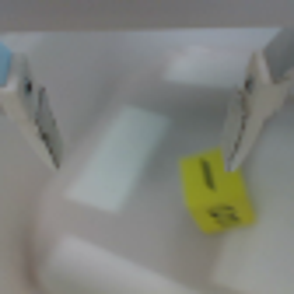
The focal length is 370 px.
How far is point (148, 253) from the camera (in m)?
0.246
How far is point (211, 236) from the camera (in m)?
0.241
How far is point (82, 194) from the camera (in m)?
0.291
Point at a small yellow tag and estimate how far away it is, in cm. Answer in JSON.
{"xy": [211, 190], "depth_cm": 22.2}
